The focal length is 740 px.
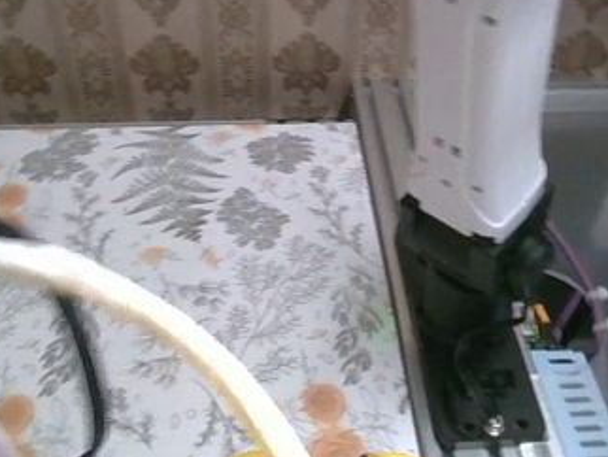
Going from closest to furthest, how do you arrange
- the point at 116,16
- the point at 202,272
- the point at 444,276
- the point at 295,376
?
the point at 444,276
the point at 295,376
the point at 202,272
the point at 116,16

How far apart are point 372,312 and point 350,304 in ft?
0.058

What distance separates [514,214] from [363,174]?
274 mm

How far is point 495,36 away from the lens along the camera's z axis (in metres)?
0.289

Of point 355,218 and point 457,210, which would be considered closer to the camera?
point 457,210

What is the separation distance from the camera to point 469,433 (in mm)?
464

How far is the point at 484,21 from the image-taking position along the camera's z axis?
0.285 m

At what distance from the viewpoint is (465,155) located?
1.164ft

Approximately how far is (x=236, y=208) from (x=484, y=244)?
0.886ft

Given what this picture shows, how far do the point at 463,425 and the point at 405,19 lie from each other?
0.405 m

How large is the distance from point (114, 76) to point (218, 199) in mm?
205

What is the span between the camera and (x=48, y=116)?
767 mm

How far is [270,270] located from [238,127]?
0.608 feet

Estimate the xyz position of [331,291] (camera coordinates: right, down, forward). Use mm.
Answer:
(21, 48, 558)

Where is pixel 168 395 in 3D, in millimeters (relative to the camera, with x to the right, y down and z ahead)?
(-90, 111, 491)

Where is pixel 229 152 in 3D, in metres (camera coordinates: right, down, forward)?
(-0.068, -0.070, 0.674)

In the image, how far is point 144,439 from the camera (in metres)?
0.468

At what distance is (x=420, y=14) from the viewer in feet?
0.999

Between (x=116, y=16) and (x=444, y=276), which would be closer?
(x=444, y=276)

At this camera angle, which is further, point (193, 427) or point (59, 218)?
point (59, 218)

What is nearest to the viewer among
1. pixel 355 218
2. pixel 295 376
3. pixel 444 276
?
pixel 444 276

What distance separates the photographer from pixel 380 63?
74.1 centimetres

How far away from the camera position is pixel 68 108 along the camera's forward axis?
76.1 centimetres
